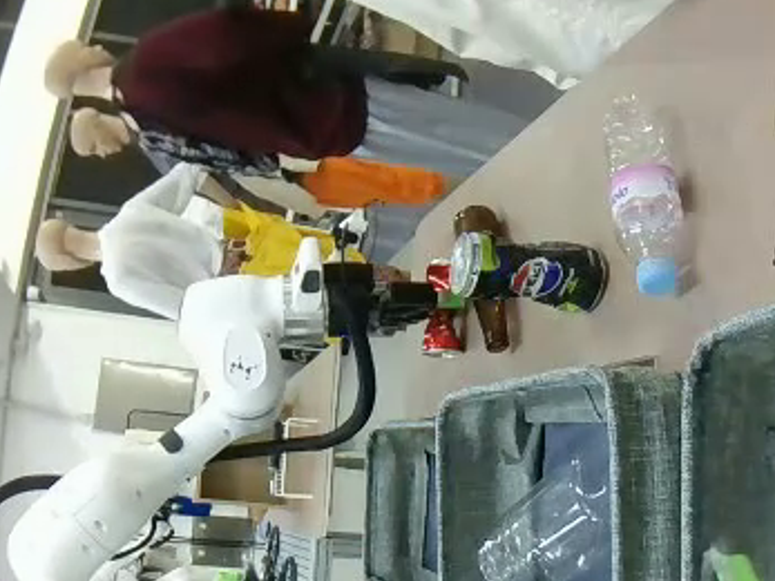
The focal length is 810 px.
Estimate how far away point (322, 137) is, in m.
2.02
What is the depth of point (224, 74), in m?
1.83
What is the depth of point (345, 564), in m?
2.61
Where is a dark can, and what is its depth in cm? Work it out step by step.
Pixel: (557, 275)
Edge pixels: (451, 262), (606, 281)
Size in the image = √((606 − 451)² + (281 − 262)²) = 156 px
Physical size ≈ 13.9 cm
Distance = focal length × physical size / size in the image = 810 × 13.9 / 156 = 72.2 cm
